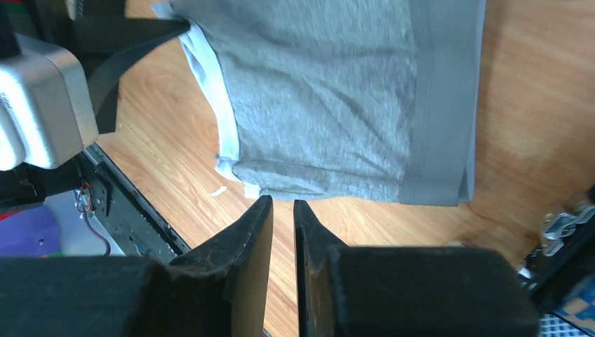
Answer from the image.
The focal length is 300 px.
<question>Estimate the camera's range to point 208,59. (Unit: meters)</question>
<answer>Roughly 0.256 m.</answer>
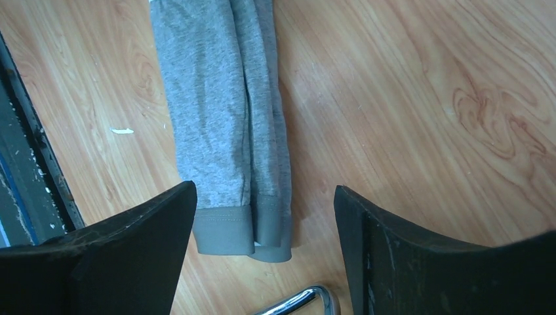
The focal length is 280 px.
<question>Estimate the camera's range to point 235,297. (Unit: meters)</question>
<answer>Roughly 0.234 m.</answer>
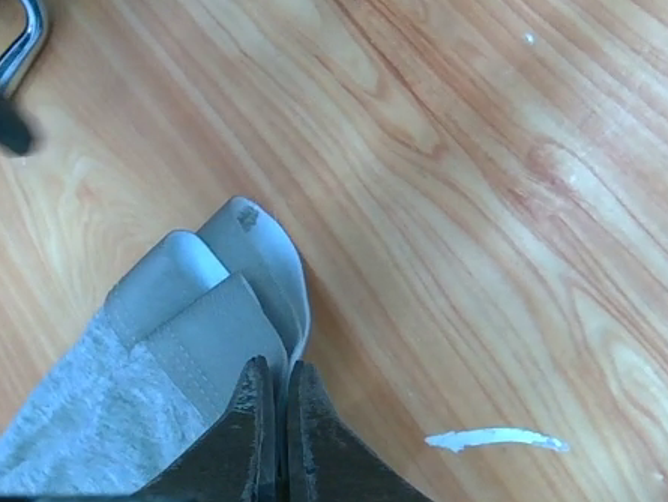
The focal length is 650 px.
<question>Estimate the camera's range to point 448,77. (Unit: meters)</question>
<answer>Roughly 0.176 m.</answer>
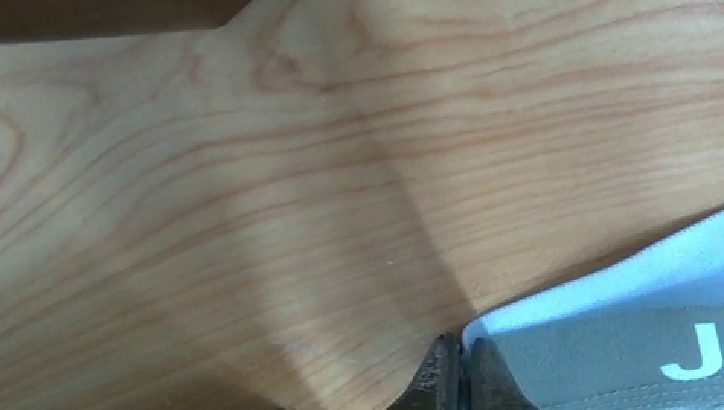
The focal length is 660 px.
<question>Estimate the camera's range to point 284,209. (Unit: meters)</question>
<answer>Roughly 0.140 m.</answer>
